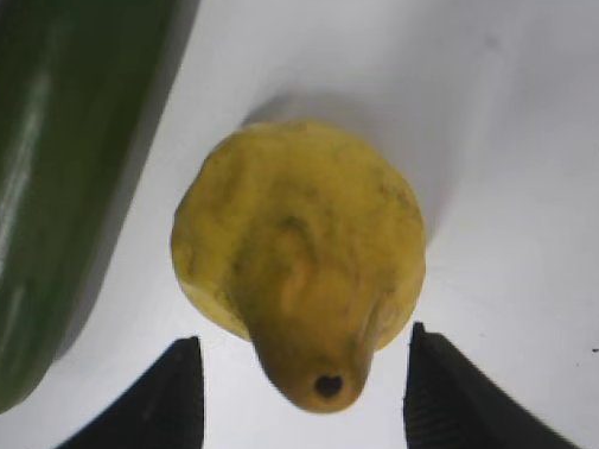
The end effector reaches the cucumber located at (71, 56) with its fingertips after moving 63 millimetres to the left, 55 millimetres up and 74 millimetres forward.
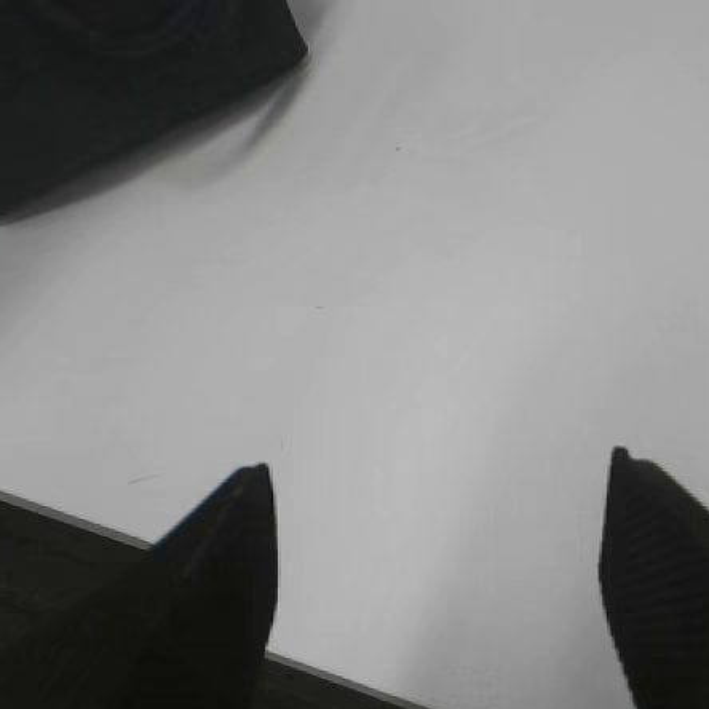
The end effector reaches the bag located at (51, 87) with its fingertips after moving 188 millimetres to the left, 32 millimetres up and 318 millimetres forward.
